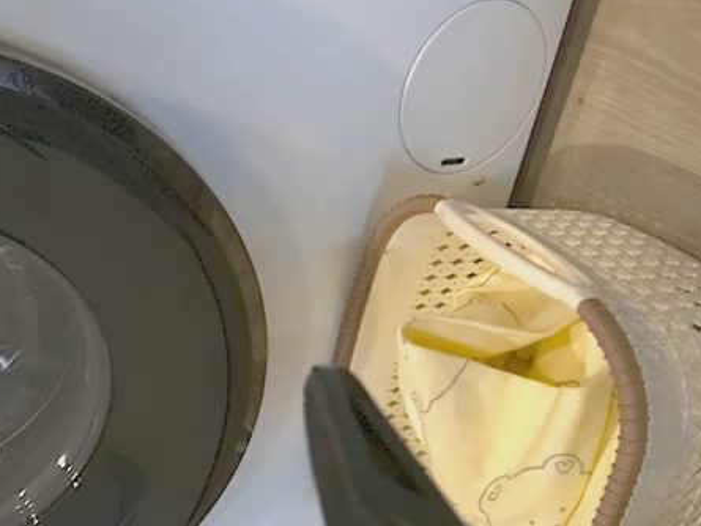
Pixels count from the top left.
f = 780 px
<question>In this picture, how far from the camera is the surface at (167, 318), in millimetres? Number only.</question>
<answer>469</answer>
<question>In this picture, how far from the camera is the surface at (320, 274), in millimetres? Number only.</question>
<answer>560</answer>
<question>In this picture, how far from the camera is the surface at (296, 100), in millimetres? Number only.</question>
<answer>483</answer>
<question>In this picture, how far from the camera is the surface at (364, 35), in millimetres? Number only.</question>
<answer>488</answer>
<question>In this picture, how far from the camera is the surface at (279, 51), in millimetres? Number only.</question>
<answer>462</answer>
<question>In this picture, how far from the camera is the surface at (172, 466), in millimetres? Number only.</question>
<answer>532</answer>
